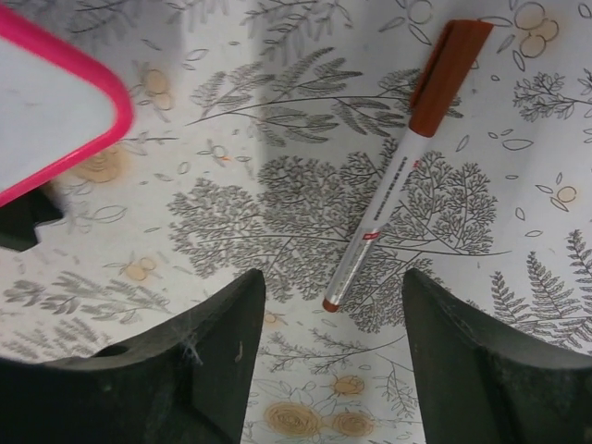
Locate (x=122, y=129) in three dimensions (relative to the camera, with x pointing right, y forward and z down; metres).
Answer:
(-0.058, 0.142, -0.031)

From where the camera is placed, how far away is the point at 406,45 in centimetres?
14.1

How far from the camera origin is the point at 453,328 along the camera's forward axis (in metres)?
0.084

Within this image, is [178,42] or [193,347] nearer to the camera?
[193,347]

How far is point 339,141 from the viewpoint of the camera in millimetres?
165

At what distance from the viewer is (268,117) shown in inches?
6.52

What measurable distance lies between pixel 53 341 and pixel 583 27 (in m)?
0.327

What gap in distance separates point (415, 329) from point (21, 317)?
0.833 feet

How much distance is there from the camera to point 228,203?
0.191 meters

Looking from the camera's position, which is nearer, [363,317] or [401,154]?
[401,154]

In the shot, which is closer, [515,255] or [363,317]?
[515,255]

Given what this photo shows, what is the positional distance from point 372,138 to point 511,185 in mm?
61

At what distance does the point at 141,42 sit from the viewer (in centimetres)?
16.1

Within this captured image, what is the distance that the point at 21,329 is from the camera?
10.73 inches

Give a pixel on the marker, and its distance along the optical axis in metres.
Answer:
(391, 176), 0.161 metres

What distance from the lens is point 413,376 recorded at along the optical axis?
22.6 cm

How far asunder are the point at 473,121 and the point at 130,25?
0.447 feet

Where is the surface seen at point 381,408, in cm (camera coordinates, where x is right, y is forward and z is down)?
(5.4, 24.5, 11.7)
